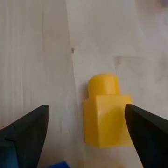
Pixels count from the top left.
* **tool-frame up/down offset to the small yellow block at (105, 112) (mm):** down 3
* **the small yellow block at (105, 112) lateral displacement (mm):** right 15
